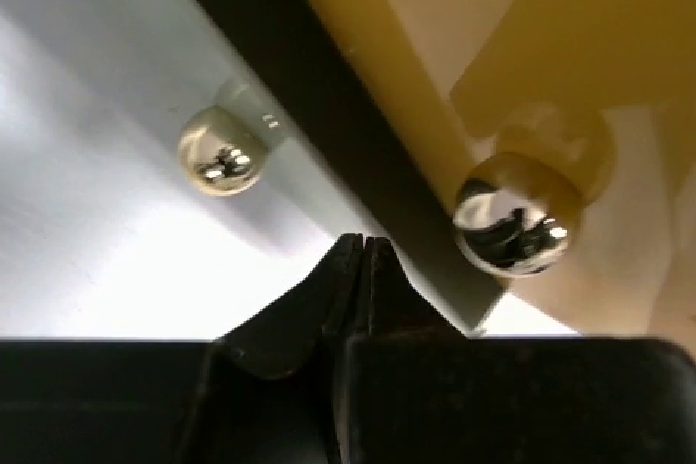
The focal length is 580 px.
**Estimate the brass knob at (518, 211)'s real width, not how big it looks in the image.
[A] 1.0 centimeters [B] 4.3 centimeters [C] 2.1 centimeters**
C

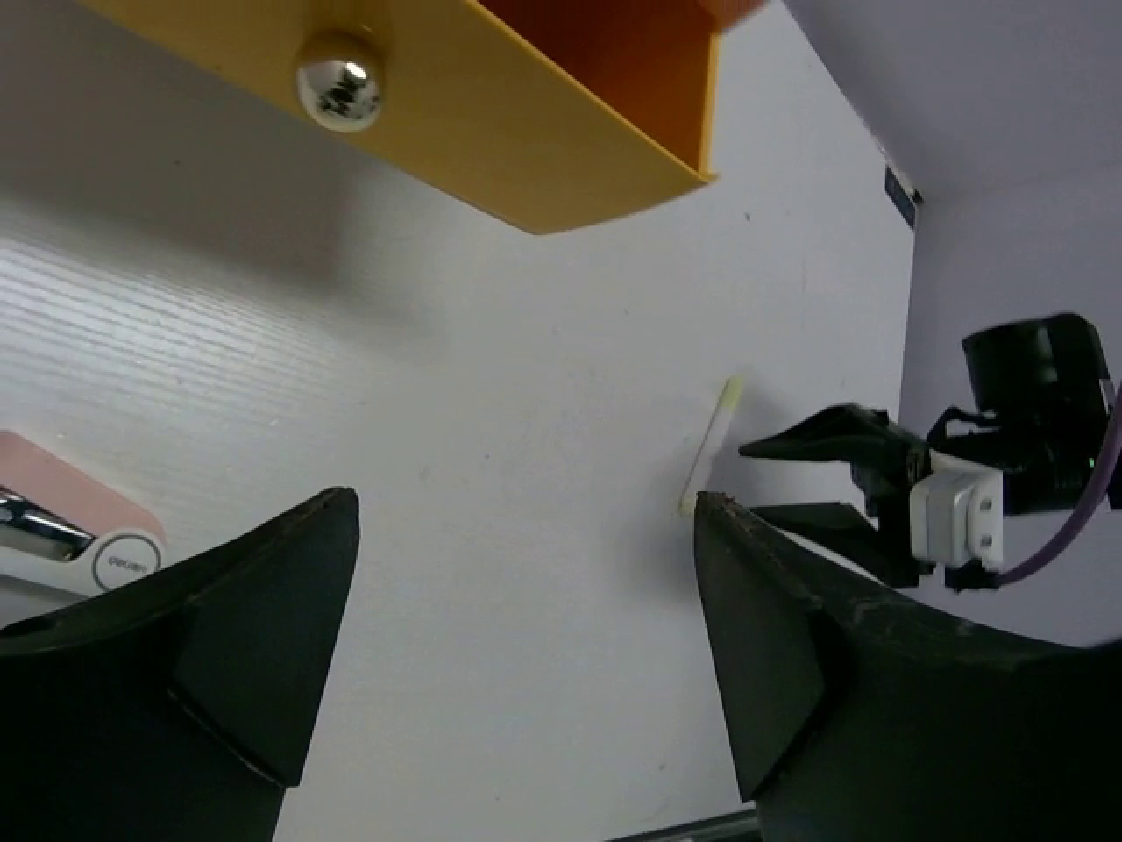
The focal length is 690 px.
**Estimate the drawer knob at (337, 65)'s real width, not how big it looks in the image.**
2.0 centimeters.

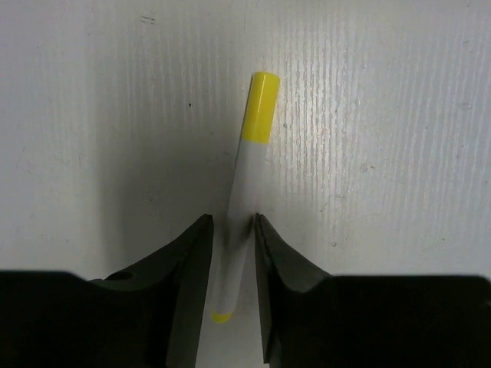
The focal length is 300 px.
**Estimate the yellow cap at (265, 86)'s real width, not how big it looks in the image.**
1.2 centimeters.

